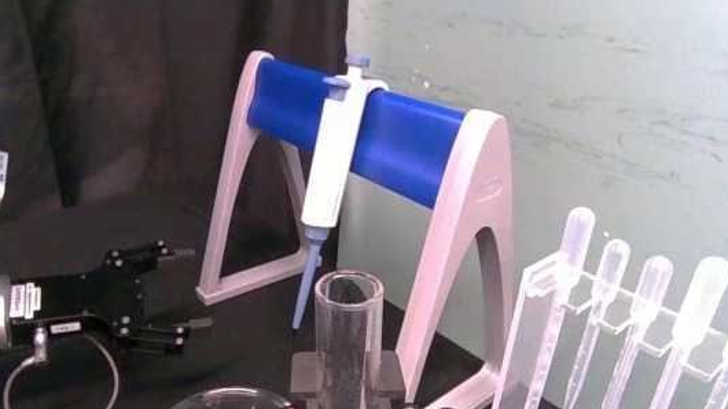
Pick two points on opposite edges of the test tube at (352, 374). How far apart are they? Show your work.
Actual size ≈ 1.5 cm
Edges: (319, 375), (378, 374)
Apparent size = √((378 - 319)² + (375 - 374)²) = 59 px
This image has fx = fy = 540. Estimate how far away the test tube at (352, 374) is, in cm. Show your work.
Distance = focal length · actual size / apparent size = 540 · 1.5 / 59 = 13.7 cm
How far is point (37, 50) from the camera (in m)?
0.730
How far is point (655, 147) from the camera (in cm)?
63.7
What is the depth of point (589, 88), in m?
0.676
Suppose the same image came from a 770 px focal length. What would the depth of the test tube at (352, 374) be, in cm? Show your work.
Distance = focal length · actual size / apparent size = 770 · 1.5 / 59 = 19.6 cm
